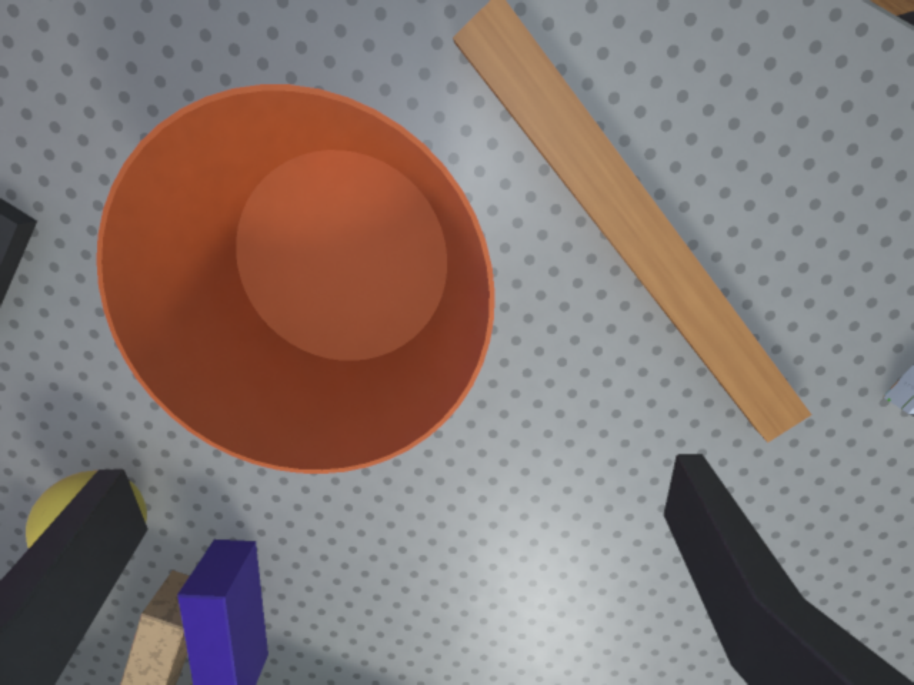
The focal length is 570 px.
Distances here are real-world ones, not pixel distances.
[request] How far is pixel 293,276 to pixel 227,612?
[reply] 14cm
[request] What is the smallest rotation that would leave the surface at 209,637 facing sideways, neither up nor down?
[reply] 90°
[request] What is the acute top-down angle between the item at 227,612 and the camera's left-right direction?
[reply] 88°
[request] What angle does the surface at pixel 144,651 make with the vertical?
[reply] 90°
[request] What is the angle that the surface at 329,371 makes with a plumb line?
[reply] 17°
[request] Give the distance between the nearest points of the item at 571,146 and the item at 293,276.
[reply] 4cm
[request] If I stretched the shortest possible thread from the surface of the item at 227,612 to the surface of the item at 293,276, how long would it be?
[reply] 9cm
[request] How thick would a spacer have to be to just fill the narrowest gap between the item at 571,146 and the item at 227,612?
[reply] 21cm
